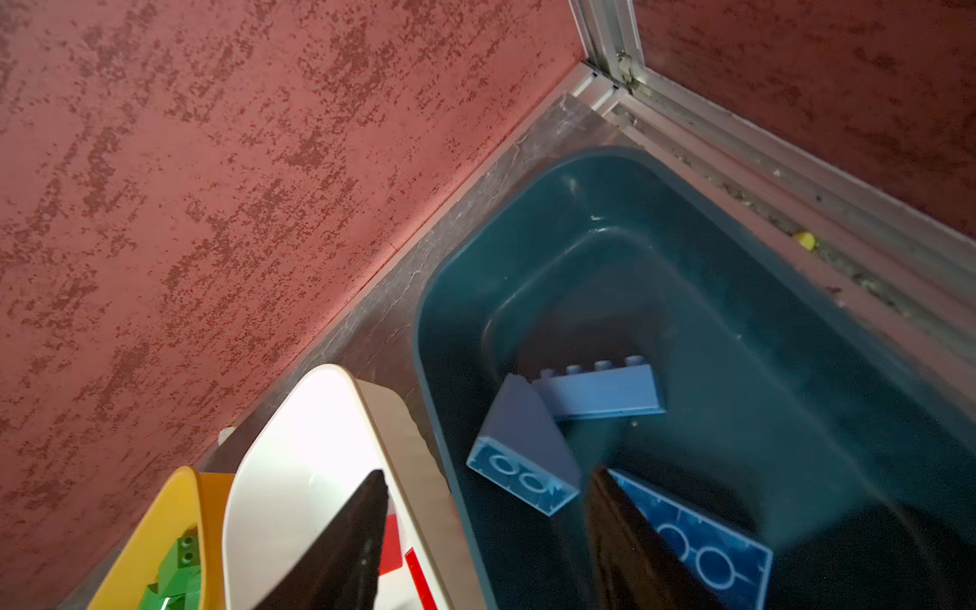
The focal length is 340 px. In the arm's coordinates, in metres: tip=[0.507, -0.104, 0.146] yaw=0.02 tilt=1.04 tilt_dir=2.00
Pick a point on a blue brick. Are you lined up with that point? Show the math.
Blue brick: at (520, 454)
Going straight down, the gripper lands at: (606, 480)
Offset right in the picture ~ -0.020 m
Offset up in the picture ~ 0.011 m
Picture right, in the arm's axes = (cos(yaw), sin(yaw)) = (cos(0.02), sin(0.02)) = (1.000, 0.020)
Picture up, in the arm's axes = (-sin(yaw), cos(yaw)) = (-0.020, 1.000)
Move = offset right * picture right + offset up * picture up = -0.020 * (1.000, 0.020) + 0.011 * (-0.020, 1.000) = (-0.020, 0.011) m
New position = tip + move = (0.507, -0.104) + (-0.020, 0.011) = (0.487, -0.093) m
Length of the move = sqrt((-0.020)**2 + 0.011**2) = 0.023 m
Lined up (within 0.02 m)? 0.023 >= 0.02, so no
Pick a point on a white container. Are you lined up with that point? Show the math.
White container: at (340, 430)
Going straight down, the gripper lands at: (606, 480)
Offset right in the picture ~ -0.217 m
Offset up in the picture ~ 0.035 m
Picture right, in the arm's axes = (cos(yaw), sin(yaw)) = (cos(0.02), sin(0.02)) = (1.000, 0.020)
Picture up, in the arm's axes = (-sin(yaw), cos(yaw)) = (-0.020, 1.000)
Move = offset right * picture right + offset up * picture up = -0.217 * (1.000, 0.020) + 0.035 * (-0.020, 1.000) = (-0.218, 0.031) m
New position = tip + move = (0.507, -0.104) + (-0.218, 0.031) = (0.289, -0.073) m
Length of the move = sqrt((-0.218)**2 + 0.031**2) = 0.220 m
Lined up (within 0.02 m)? 0.220 >= 0.02, so no
